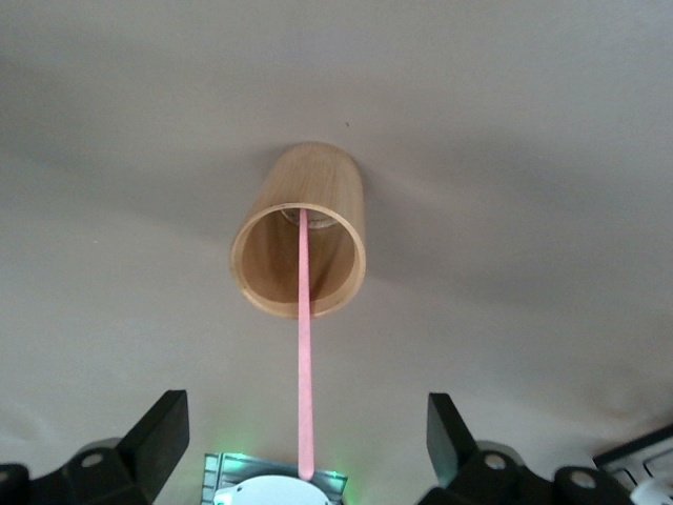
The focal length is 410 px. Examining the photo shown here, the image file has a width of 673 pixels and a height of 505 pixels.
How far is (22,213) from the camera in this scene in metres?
0.371

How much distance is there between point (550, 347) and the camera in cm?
42.9

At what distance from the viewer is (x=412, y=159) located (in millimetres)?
333

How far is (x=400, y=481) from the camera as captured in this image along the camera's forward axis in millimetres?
562

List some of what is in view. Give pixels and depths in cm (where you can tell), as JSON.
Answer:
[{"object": "brown cup", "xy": [299, 245]}, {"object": "chopstick", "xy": [305, 348], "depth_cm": 24.4}]

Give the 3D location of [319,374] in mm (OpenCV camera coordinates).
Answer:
(-22, 136, 462)

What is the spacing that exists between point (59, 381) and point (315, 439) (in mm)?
321

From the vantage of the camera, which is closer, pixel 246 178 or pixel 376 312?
pixel 246 178

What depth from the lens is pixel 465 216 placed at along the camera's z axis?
0.357 m

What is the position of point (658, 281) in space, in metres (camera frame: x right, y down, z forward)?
(0.304, 0.026, 0.382)

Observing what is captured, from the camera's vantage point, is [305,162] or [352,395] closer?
[305,162]

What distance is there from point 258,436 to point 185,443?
410mm

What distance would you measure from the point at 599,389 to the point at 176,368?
19.09 inches

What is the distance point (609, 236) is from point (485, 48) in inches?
7.97

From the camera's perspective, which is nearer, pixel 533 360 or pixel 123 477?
pixel 123 477

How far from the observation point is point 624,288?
1.273ft

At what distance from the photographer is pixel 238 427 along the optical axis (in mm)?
515

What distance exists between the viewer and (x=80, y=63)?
1.002 ft
